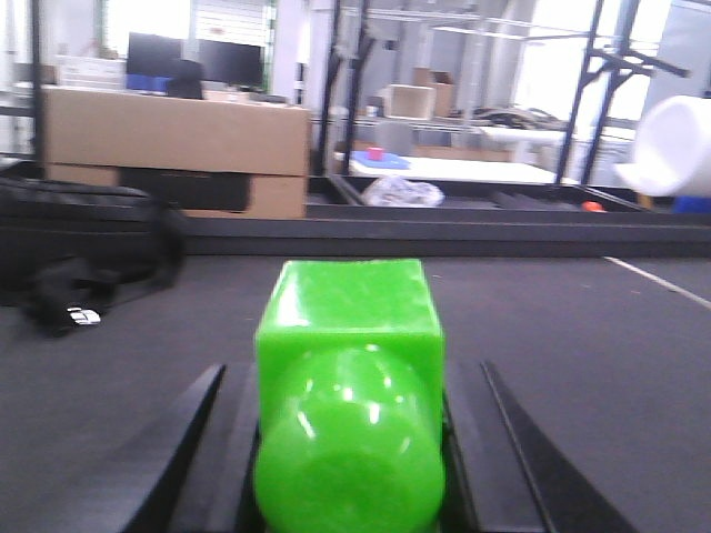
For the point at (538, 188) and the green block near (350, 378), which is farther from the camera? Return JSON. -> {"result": "point at (538, 188)"}
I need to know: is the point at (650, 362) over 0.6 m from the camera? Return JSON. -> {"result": true}
